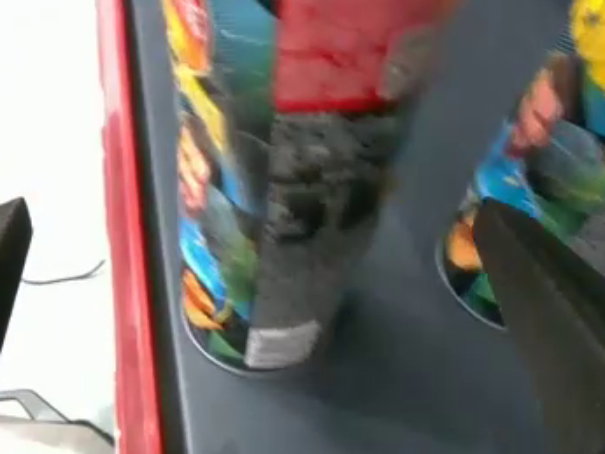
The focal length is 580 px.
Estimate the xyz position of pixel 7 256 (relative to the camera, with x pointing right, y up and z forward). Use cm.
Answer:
(-5.8, -0.6, 10.4)

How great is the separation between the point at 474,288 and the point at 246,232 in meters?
0.14

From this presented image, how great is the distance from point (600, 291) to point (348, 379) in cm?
14.0

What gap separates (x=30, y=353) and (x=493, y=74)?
105.7 centimetres

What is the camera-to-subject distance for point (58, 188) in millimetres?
1302

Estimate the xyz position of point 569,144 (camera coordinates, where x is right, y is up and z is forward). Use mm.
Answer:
(80, 25, 194)

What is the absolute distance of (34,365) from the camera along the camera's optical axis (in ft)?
3.56

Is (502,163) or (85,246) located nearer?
(502,163)

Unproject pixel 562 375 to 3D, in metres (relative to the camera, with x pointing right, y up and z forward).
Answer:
(0.041, -0.024, 0.101)

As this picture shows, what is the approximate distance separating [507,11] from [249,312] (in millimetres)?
306

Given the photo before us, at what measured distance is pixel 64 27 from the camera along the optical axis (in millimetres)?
1631

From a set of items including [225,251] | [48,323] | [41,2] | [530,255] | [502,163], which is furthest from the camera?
[41,2]

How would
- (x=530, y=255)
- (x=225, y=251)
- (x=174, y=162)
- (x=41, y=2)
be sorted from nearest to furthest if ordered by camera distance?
(x=530, y=255), (x=225, y=251), (x=174, y=162), (x=41, y=2)

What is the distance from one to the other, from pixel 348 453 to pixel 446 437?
0.124 feet

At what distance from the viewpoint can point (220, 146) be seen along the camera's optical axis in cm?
13.2

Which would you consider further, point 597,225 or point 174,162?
point 174,162

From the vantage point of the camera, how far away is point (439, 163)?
30.7 centimetres

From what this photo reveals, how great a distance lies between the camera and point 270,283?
0.17 metres

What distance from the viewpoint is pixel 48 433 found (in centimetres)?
81.3

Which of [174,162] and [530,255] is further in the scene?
[174,162]

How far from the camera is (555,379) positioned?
4.07 inches

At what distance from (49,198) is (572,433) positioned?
1.35 metres

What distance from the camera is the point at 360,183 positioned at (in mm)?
141
